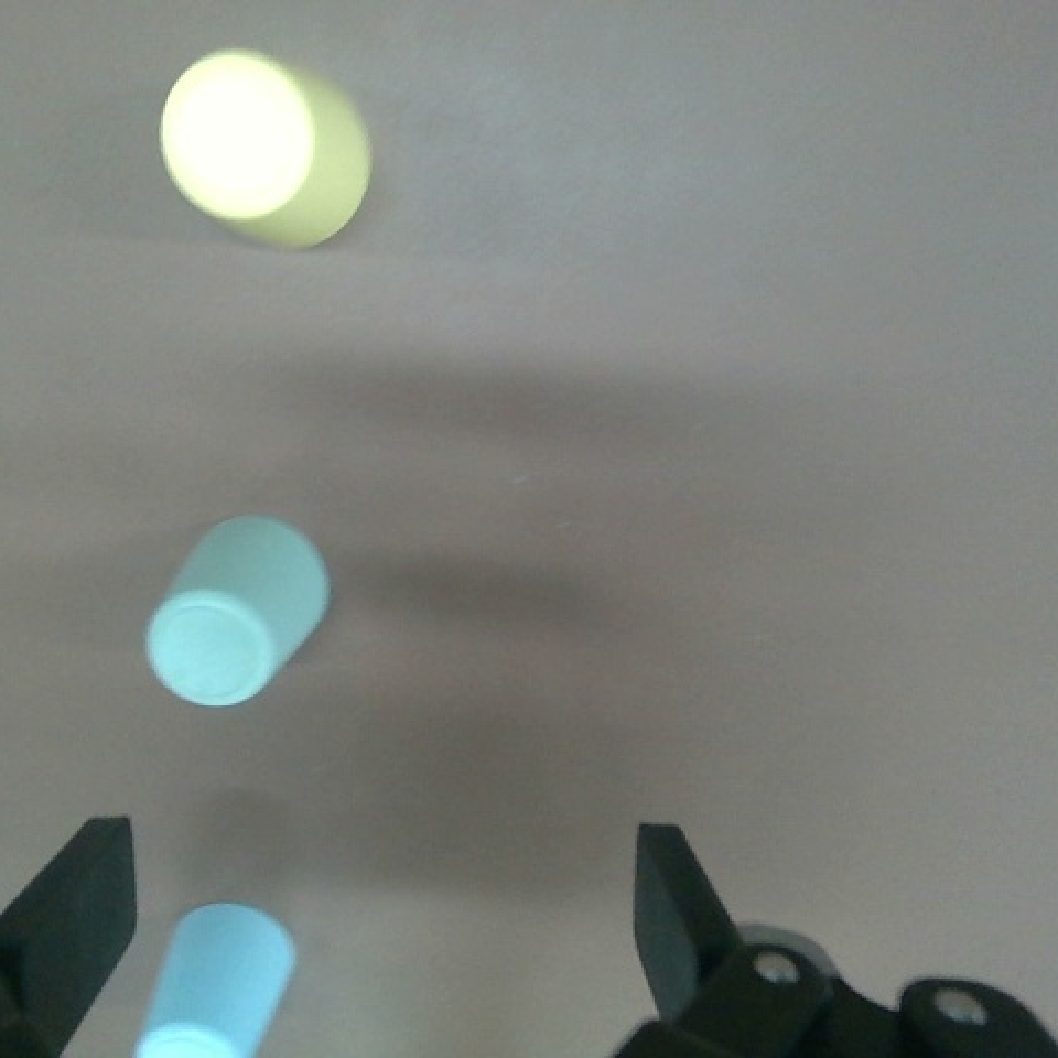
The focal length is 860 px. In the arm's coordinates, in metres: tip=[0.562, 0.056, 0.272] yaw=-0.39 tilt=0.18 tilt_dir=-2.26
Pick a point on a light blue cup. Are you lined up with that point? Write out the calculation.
Light blue cup: pixel (247, 596)
Where the gripper would land: (452, 492)
Offset right in the image ≈ -0.087 m
Offset up in the image ≈ -0.028 m
Image right, in the arm's axes = (cos(yaw), sin(yaw)) = (cos(-0.39), sin(-0.39)) = (0.925, -0.380)
Image up, in the arm's axes = (-sin(yaw), cos(yaw)) = (0.380, 0.925)
Move = offset right × image right + offset up × image up = -0.087 × (0.925, -0.380) + (-0.028) × (0.380, 0.925) = (-0.091, 0.007) m
Target = tip + move = (0.562, 0.056) + (-0.091, 0.007) = (0.471, 0.063) m
Distance to move = √((-0.091)² + 0.007²) = 0.091 m
Lined up (within 0.02 m)? 0.091 ≥ 0.02, so no
